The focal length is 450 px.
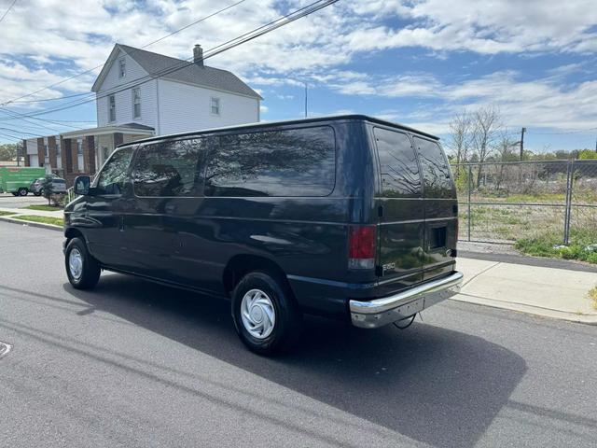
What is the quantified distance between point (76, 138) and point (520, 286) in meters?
32.2

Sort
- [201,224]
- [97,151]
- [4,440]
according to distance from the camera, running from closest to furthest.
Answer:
[4,440] → [201,224] → [97,151]

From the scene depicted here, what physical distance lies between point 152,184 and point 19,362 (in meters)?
2.33

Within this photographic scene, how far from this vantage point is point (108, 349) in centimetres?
433

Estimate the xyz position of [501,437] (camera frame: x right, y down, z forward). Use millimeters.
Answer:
(1341, 1409, 2941)

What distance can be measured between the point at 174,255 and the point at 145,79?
24.0m

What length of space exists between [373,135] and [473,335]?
103 inches

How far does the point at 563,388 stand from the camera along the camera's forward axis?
12.0 ft

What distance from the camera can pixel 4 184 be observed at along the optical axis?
1359 inches

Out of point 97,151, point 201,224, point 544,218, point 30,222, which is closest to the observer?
point 201,224

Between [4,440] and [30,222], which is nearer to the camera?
[4,440]

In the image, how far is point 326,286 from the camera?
12.2 feet

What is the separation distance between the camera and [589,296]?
19.7 feet

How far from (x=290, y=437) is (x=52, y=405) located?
1.79 m

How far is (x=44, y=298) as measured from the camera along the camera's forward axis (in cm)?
612

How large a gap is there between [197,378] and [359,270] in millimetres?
1642

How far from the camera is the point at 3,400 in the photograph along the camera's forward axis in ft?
10.9

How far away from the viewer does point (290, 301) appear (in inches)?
160

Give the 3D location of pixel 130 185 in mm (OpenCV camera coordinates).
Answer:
(-2143, -493, 5664)

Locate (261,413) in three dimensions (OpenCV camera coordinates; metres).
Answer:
(-0.27, 1.37, 3.22)

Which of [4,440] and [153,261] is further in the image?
[153,261]

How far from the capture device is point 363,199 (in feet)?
11.7

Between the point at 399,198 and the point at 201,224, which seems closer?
the point at 399,198
